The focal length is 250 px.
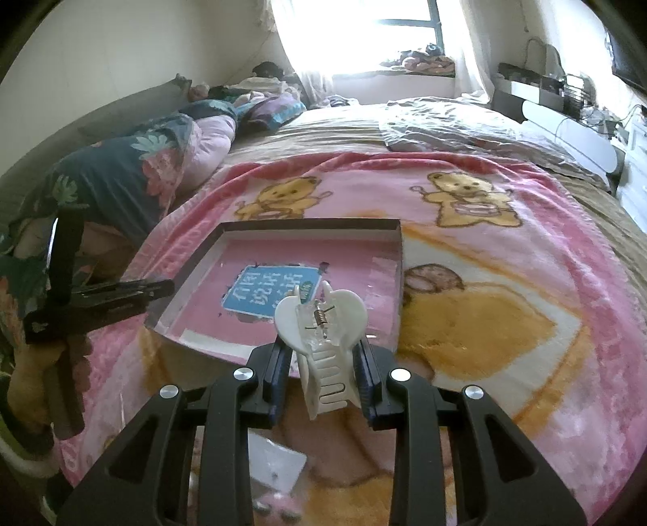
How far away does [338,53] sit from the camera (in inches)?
76.95

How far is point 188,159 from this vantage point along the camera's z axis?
52.6 centimetres

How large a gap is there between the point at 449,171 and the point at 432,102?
1.102 m

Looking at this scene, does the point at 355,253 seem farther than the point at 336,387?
Yes

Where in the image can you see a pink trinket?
(274, 510)

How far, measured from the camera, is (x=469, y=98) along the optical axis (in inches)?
65.38

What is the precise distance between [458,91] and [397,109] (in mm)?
1604

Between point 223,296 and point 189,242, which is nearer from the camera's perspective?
point 223,296

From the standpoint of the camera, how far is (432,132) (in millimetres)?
636

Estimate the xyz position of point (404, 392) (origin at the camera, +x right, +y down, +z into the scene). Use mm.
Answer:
(26, 39, 66)

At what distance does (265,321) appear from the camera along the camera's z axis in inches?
11.03

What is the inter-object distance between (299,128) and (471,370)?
1111 millimetres

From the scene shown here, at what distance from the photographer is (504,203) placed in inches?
14.08

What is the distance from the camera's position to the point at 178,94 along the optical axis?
1.348 m

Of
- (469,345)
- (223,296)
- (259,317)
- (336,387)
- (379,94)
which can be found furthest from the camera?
(379,94)

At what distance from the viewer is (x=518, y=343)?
19.0 cm

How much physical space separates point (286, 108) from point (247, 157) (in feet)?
1.936

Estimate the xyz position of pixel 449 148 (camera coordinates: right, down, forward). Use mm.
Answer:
(342, -314, 545)
